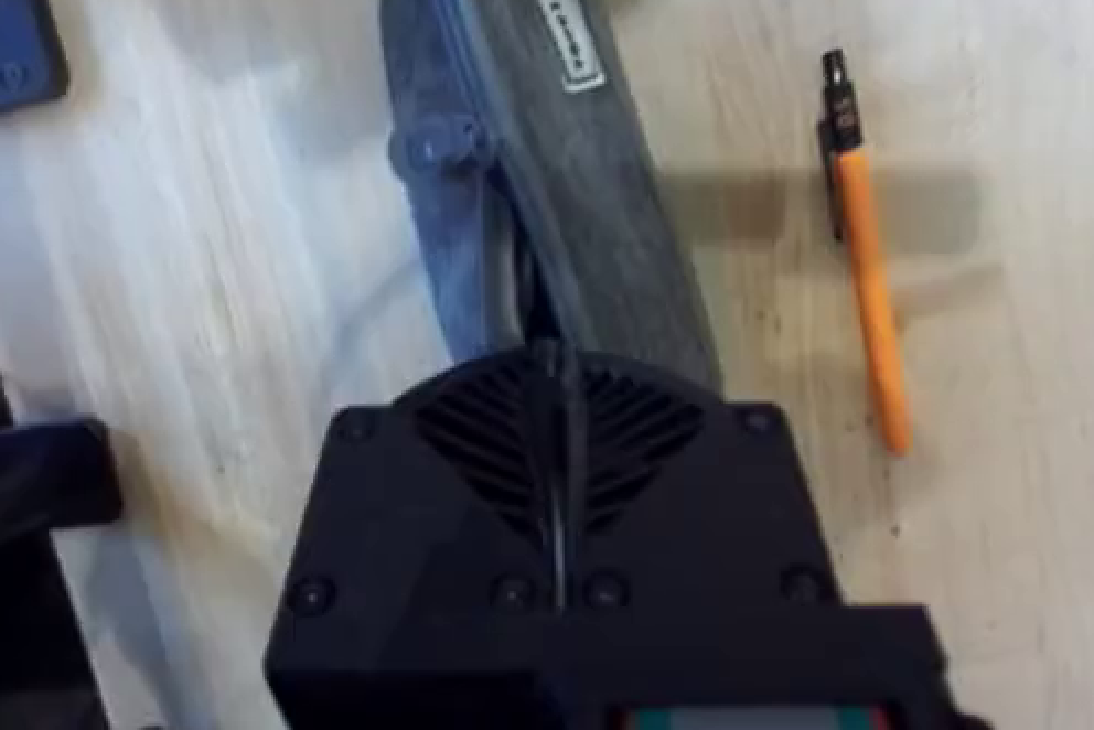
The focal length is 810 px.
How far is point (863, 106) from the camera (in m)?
0.286
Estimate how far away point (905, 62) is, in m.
0.282
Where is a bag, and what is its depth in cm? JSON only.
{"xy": [548, 179], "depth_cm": 21.1}
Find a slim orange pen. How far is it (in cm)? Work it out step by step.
Pixel: (867, 267)
Opposite edges: (825, 50), (894, 452)
Span in pixels = sqrt((894 - 825)**2 + (452 - 50)**2) = 408 px
Physical span ~ 14.9 cm
Distance = focal length * physical span / span in pixels = 810 * 14.9 / 408 = 29.6 cm
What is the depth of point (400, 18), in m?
0.247
